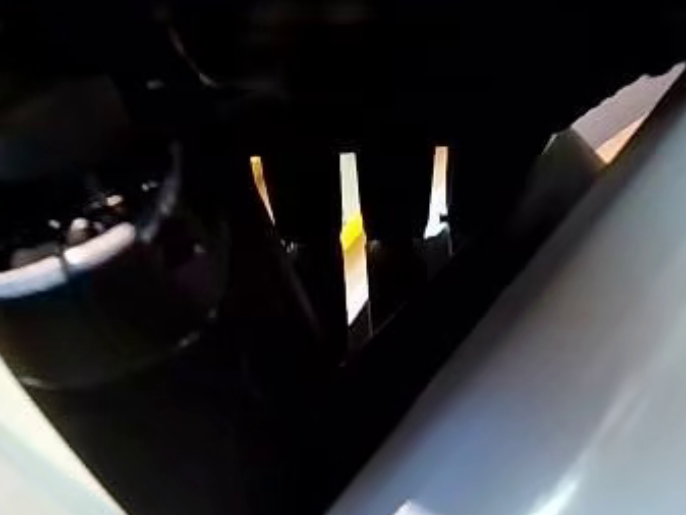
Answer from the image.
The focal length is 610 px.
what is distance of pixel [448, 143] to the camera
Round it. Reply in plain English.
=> Relative to the camera, pixel [448, 143] sits at a depth of 0.06 m.
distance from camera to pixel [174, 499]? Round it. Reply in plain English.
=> Pixel [174, 499] appears at a camera distance of 0.06 m.
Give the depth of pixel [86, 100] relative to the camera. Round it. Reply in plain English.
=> In this image, the depth of pixel [86, 100] is roughly 0.06 m.
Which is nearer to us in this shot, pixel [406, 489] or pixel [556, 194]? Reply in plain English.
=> Looking at pixel [406, 489] and pixel [556, 194], what sits nearer the lens is pixel [406, 489].
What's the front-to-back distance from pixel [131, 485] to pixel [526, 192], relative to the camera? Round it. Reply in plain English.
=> Seen from the camera, pixel [526, 192] lies further off than pixel [131, 485] by about 0.03 m.
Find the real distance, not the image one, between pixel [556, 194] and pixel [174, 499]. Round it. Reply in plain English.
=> The distance from pixel [556, 194] to pixel [174, 499] is 0.07 m.
